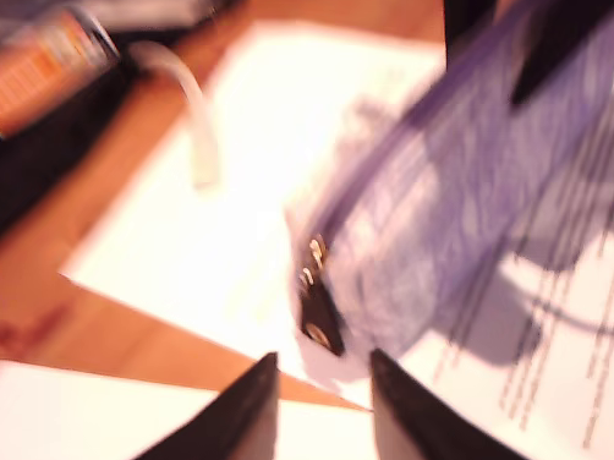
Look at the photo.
The camera is separated from point (190, 215) by 0.294 metres.
The camera's distance to point (259, 147) comes out to 0.313 metres.
Between point (116, 278) and point (190, 215), the distance is 0.049 metres.
The camera is separated from point (508, 235) by 0.250 metres.
Measured from the camera, the closer of point (45, 70) and point (533, 313) is point (533, 313).
Point (116, 278) sits 0.280 metres from the camera.
The distance between the lens and point (201, 279) is 0.269 metres.
